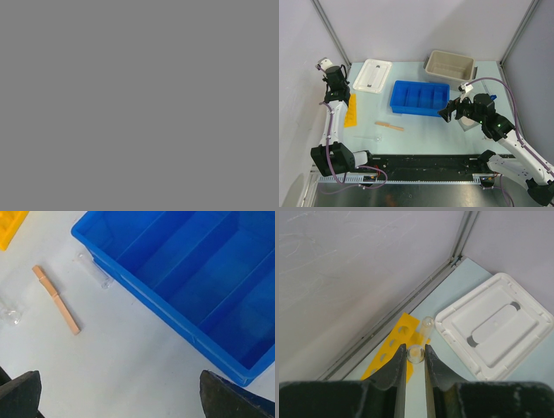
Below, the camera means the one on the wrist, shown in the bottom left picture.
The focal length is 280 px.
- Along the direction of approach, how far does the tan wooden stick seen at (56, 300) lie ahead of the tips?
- About 29.8 centimeters.
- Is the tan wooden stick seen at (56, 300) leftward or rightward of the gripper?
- I'd say left.
